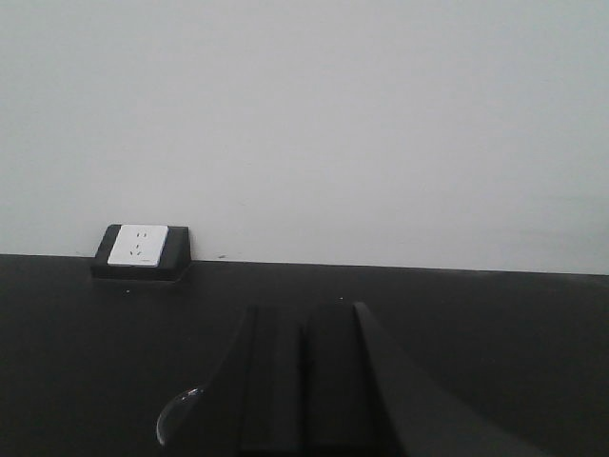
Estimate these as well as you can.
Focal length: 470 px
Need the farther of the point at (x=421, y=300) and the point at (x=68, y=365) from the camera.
It would be the point at (x=421, y=300).
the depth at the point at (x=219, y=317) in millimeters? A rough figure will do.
Maybe 681 millimetres.
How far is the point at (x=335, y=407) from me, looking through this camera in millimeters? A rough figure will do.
83 millimetres.
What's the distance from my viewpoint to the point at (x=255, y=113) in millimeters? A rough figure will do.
Close to 789 millimetres.
